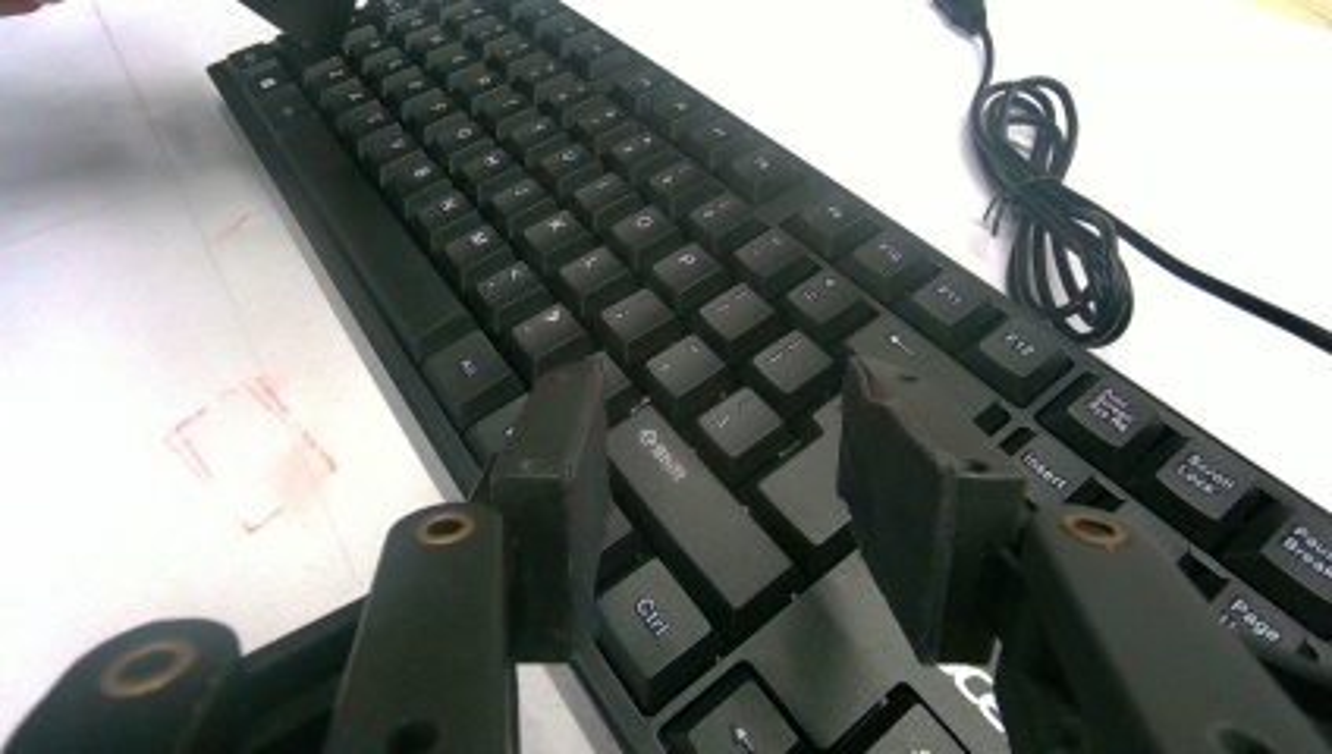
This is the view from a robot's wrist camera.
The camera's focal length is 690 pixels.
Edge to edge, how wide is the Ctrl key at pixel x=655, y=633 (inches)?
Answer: Approx. 0.7 inches.
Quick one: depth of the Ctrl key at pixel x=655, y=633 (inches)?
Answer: Approx. 4.7 inches.
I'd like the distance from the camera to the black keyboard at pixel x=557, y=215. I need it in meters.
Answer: Approx. 0.185 meters.
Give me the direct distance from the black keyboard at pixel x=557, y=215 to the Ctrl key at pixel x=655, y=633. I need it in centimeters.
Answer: Approx. 11.4 centimeters.
